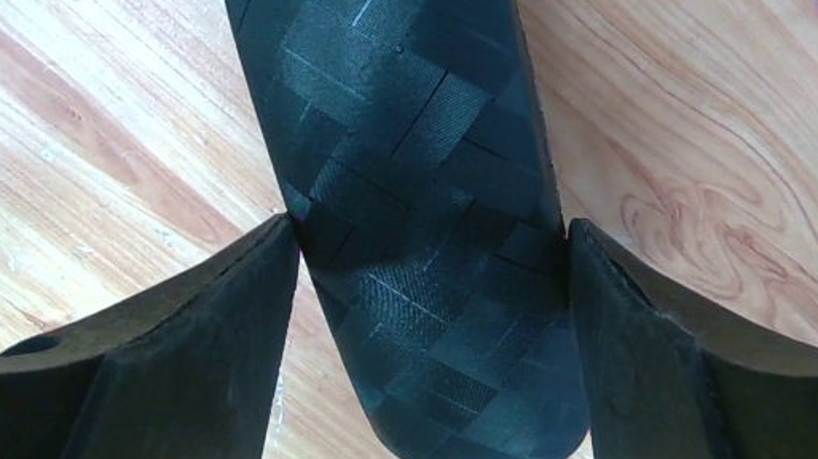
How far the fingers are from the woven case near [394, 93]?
The fingertips are 42 mm from the woven case near [394, 93].
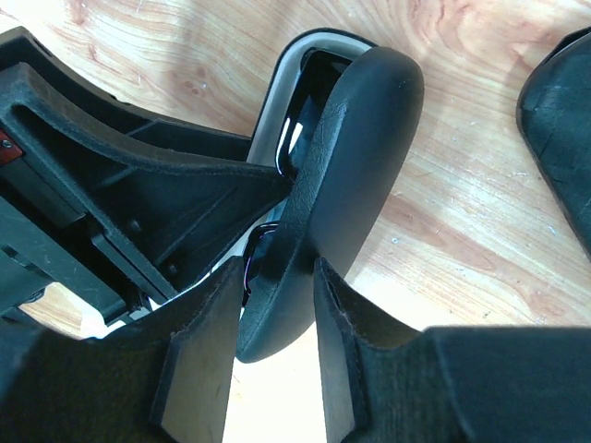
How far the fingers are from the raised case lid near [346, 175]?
The fingertips are 47 mm from the raised case lid near [346, 175].
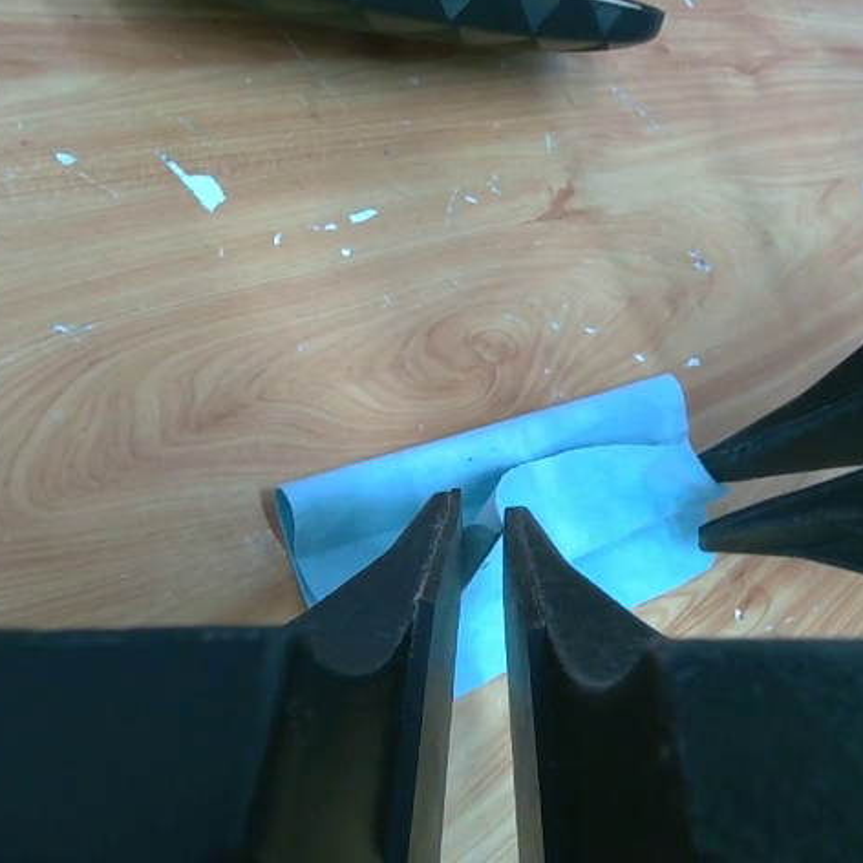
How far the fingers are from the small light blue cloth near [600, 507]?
The fingertips are 62 mm from the small light blue cloth near [600, 507].
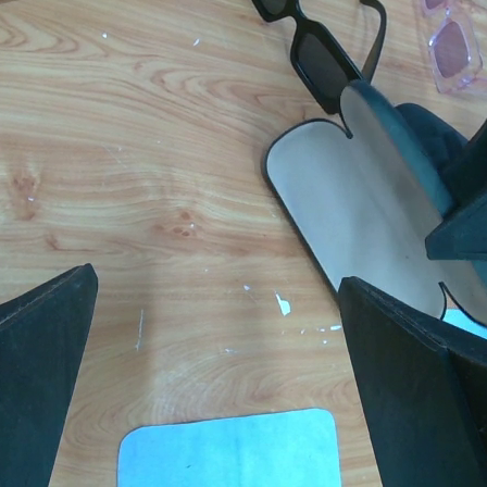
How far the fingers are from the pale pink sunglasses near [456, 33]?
The fingertips are 374 mm from the pale pink sunglasses near [456, 33].
